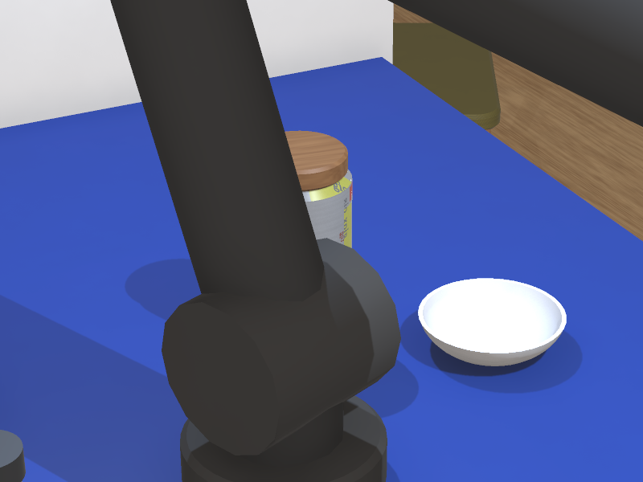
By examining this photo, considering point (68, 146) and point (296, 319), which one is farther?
point (68, 146)

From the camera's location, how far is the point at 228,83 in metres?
0.897

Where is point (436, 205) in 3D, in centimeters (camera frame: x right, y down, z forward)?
(9.2, -2.9, 133.4)

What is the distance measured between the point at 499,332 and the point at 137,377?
0.827 ft

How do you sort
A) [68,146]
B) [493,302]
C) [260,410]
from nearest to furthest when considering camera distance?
[260,410] < [493,302] < [68,146]

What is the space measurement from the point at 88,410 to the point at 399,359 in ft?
0.701

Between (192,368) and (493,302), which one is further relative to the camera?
(493,302)

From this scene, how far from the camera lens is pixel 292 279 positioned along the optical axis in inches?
36.34

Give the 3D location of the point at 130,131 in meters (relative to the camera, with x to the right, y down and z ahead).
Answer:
(-0.169, -0.097, 1.466)

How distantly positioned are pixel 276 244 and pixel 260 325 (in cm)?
4.7

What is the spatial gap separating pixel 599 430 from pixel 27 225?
49.9 cm

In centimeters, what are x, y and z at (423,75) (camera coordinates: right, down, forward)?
(16.8, -27.5, 274.3)

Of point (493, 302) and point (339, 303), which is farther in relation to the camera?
point (493, 302)

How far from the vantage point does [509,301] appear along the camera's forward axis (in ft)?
3.834

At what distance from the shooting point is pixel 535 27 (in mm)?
711

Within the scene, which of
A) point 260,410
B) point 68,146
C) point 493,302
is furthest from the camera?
point 68,146

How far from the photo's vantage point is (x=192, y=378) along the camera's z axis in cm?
94.7

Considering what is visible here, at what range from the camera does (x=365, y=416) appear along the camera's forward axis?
1005mm

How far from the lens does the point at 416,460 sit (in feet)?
3.359

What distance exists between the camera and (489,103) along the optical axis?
2.637 m

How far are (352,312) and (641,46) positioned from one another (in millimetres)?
309

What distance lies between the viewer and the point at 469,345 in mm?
1136

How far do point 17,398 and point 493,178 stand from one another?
47.4cm
